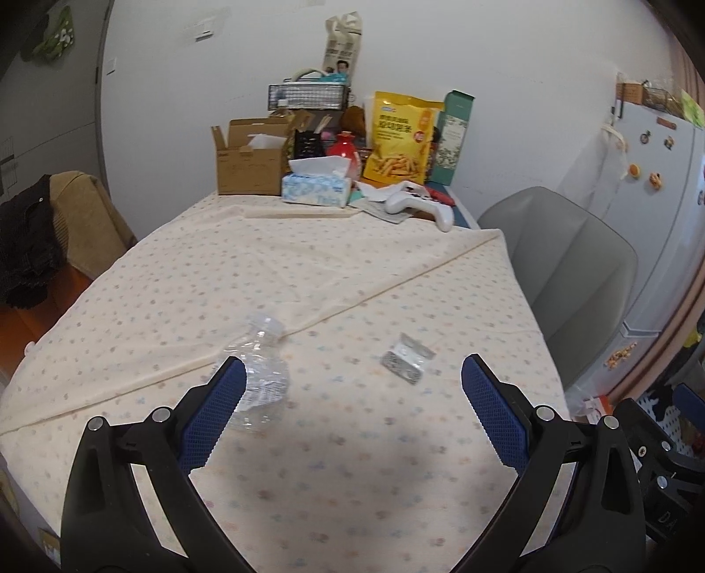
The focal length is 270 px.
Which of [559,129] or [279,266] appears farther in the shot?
[559,129]

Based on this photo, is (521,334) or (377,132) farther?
(377,132)

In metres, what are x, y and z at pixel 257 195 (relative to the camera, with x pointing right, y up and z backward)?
(-0.218, 0.199, -0.576)

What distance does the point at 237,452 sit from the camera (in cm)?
17.3

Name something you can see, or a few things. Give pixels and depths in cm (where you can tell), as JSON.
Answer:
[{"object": "cardboard box", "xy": [249, 161], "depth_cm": 53.4}, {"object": "crushed clear plastic bottle", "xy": [260, 375]}, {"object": "small silver blister pack", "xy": [408, 364], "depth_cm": 26.1}, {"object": "dotted tablecloth", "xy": [344, 282], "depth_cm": 35.3}]

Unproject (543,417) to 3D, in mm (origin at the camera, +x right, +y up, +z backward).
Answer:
(59, -42, -61)

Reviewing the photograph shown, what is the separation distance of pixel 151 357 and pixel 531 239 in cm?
79.6

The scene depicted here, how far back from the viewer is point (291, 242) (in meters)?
0.410

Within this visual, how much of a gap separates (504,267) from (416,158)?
0.448 m

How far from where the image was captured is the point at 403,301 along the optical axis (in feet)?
1.150

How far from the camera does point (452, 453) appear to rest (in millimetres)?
192

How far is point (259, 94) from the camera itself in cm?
80.4

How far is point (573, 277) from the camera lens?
0.489m

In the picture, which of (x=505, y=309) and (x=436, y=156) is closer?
(x=505, y=309)

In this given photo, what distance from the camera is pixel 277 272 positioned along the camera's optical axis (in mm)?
362

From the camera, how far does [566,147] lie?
761mm

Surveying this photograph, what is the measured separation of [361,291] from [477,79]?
0.941 metres

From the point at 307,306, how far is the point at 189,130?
1117 millimetres
